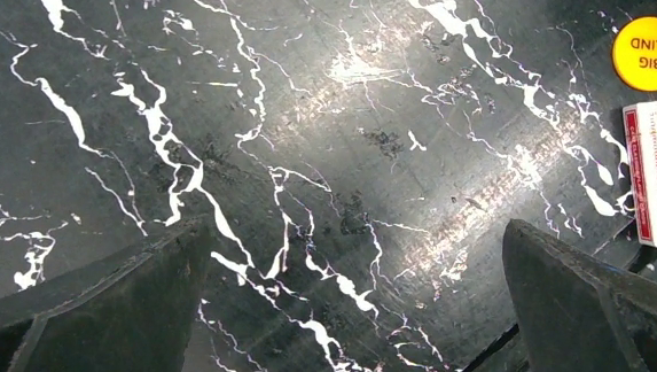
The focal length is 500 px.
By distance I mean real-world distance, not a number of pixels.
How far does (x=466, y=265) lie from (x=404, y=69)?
13.2cm

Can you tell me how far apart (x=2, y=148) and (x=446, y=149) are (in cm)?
27.9

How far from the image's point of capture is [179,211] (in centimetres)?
31.9

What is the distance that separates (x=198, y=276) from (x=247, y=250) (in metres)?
0.175

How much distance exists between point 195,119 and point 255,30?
68mm

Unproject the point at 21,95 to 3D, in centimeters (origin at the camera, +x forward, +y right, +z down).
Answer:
(32.0, -19.2, -5.7)

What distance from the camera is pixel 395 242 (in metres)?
0.317

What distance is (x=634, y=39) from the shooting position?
1.012 ft

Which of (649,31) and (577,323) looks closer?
(577,323)

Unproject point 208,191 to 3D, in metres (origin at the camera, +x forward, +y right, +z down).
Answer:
(0.319, -0.075, 0.003)

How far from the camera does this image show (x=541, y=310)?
11.5cm

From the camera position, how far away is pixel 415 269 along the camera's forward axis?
0.317 meters

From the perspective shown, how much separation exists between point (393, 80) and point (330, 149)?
0.197 feet

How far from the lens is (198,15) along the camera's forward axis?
0.317 meters

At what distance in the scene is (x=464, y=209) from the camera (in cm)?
31.5

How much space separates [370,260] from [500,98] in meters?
0.134

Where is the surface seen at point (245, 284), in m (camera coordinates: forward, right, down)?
(0.319, -0.051, 0.062)

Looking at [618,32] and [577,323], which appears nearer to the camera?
[577,323]

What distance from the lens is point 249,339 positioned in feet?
1.048

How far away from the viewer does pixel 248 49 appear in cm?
31.7
